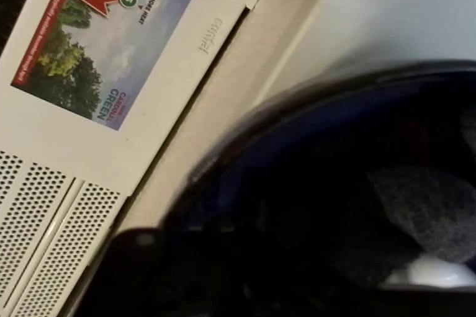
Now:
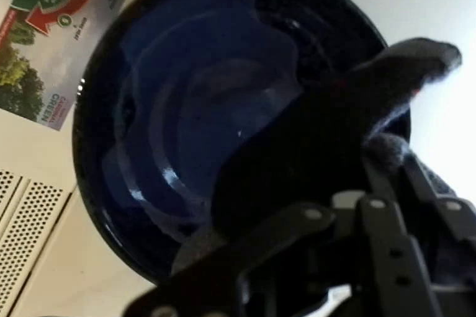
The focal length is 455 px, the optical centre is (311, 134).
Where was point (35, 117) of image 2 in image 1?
[90, 114]
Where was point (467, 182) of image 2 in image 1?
out of view
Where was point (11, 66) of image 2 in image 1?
[62, 54]
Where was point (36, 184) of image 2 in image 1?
[91, 185]
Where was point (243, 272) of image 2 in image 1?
on the gripper
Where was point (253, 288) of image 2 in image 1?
on the gripper
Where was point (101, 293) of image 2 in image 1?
hidden
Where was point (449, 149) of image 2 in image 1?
out of view
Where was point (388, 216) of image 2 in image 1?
on the gripper
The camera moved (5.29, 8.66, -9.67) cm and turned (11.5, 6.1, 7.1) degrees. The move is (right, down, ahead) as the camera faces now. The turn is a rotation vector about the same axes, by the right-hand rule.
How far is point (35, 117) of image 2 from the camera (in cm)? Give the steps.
In image 1: (90, 114)
Lens distortion: small
Without the rotation = (90, 114) rotated by (-11.5, -6.1, -7.1) degrees = (27, 241)
Shift in y = 241 - 117 = 124 px
Pixels from centre = 241 - 134 = 107 px
Depth = (focal length * move down - pixels from centre * move ahead) / shift = (455 * 8.66 - 107 * (-9.67)) / 124 = (3940.3 - (-1034.69)) / 124 = 4974.99 / 124 = 40.1 cm
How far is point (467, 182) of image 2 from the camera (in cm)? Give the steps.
In image 1: out of view, so can't triangulate
Estimated depth ≈ 41.0 cm
